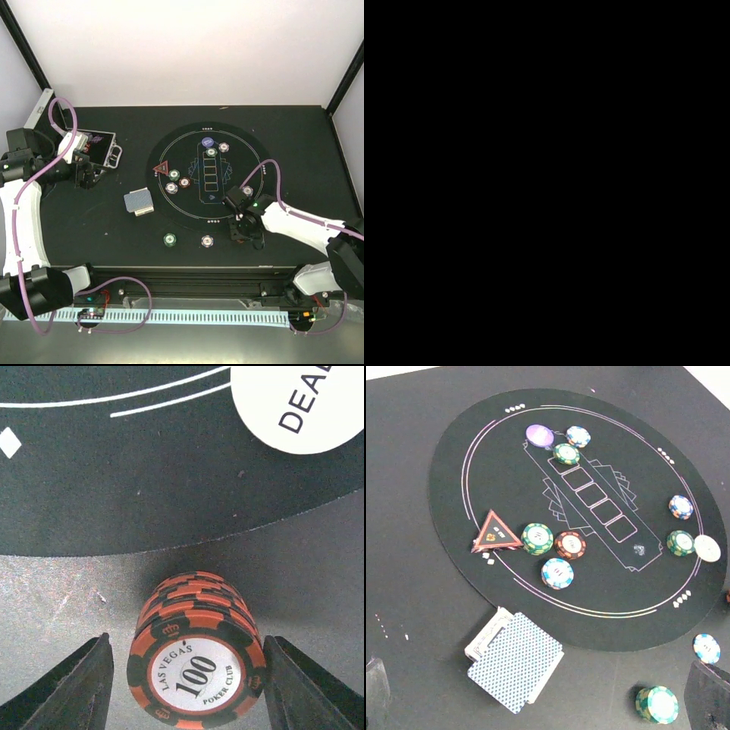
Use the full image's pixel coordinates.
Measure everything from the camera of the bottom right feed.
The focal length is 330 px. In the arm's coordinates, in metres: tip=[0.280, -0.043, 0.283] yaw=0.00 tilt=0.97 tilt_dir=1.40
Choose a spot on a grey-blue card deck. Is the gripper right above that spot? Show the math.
Grey-blue card deck: at (515, 660)
Spot straight below the gripper: (471, 729)
Offset right in the picture ~ 0.037 m
Offset up in the picture ~ 0.064 m
Picture right, in the arm's axes = (cos(yaw), sin(yaw)) = (cos(0.00), sin(0.00)) = (1.000, 0.000)
Picture up, in the arm's axes = (-sin(yaw), cos(yaw)) = (0.000, 1.000)
Move = offset right * picture right + offset up * picture up = 0.037 * (1.000, 0.000) + 0.064 * (0.000, 1.000) = (0.037, 0.064) m
Target = tip + move = (0.280, -0.043) + (0.037, 0.064) = (0.317, 0.021) m
Length of the move = sqrt(0.037**2 + 0.064**2) = 0.074 m
Lined up (within 0.02 m)? 0.074 >= 0.02, so no
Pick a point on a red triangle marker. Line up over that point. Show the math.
Red triangle marker: at (495, 531)
Spot straight below the gripper: (471, 729)
Offset right in the picture ~ 0.008 m
Offset up in the picture ~ 0.232 m
Picture right, in the arm's axes = (cos(yaw), sin(yaw)) = (cos(0.00), sin(0.00)) = (1.000, 0.000)
Picture up, in the arm's axes = (-sin(yaw), cos(yaw)) = (0.000, 1.000)
Move = offset right * picture right + offset up * picture up = 0.008 * (1.000, 0.000) + 0.232 * (0.000, 1.000) = (0.008, 0.232) m
Target = tip + move = (0.280, -0.043) + (0.008, 0.232) = (0.288, 0.189) m
Length of the move = sqrt(0.008**2 + 0.232**2) = 0.232 m
Already lined up (within 0.02 m)? 0.232 >= 0.02, so no
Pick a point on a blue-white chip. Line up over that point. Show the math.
Blue-white chip: at (707, 648)
Spot straight below the gripper: (471, 729)
Offset right in the picture ~ 0.307 m
Offset up in the picture ~ 0.104 m
Picture right, in the arm's axes = (cos(yaw), sin(yaw)) = (cos(0.00), sin(0.00)) = (1.000, 0.000)
Picture up, in the arm's axes = (-sin(yaw), cos(yaw)) = (0.000, 1.000)
Move = offset right * picture right + offset up * picture up = 0.307 * (1.000, 0.000) + 0.104 * (0.000, 1.000) = (0.307, 0.104) m
Target = tip + move = (0.280, -0.043) + (0.307, 0.104) = (0.587, 0.061) m
Length of the move = sqrt(0.307**2 + 0.104**2) = 0.324 m
Already lined up (within 0.02 m)? 0.324 >= 0.02, so no
